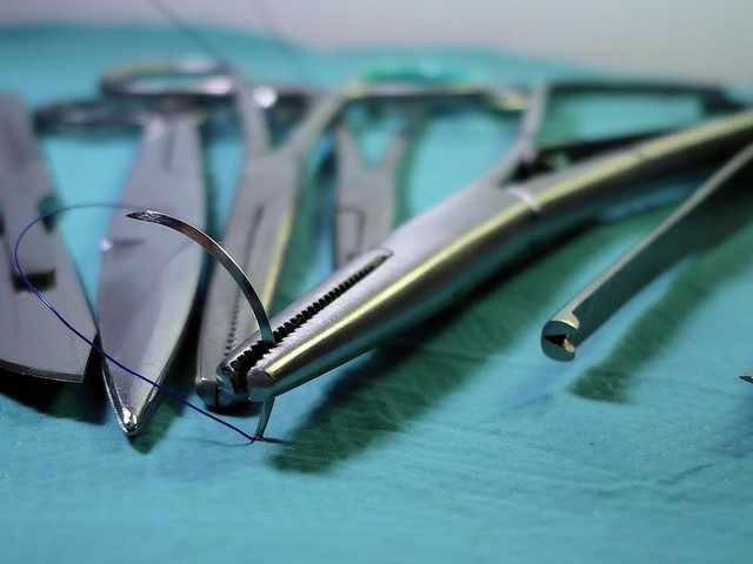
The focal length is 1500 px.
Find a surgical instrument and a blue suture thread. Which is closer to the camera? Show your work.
Surgical instrument: pixel (258, 186), depth ≈ 19.5 cm
Blue suture thread: pixel (91, 342), depth ≈ 16.3 cm
Depths: 16.3 < 19.5
Answer: blue suture thread
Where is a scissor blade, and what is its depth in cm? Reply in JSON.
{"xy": [152, 269], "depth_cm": 17.6}
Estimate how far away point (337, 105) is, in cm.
22.4
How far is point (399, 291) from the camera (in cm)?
16.4
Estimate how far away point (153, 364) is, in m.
0.160
